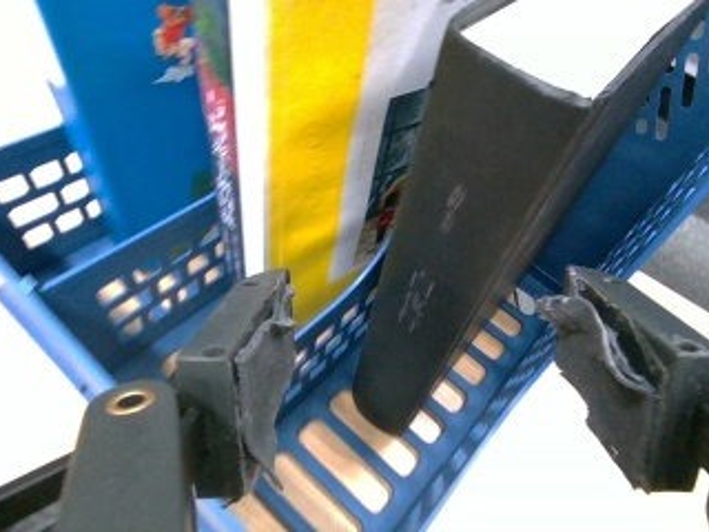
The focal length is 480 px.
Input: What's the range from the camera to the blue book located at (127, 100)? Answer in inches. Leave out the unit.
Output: 8.7
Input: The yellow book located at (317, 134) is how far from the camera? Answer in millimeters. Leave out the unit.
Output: 173
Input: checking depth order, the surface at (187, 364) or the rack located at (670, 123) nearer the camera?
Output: surface at (187, 364)
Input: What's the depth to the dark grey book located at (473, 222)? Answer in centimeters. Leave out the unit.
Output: 13.2
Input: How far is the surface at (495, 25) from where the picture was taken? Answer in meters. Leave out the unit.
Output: 0.108
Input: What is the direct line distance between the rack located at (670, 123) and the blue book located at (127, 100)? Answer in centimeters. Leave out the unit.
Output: 25.0
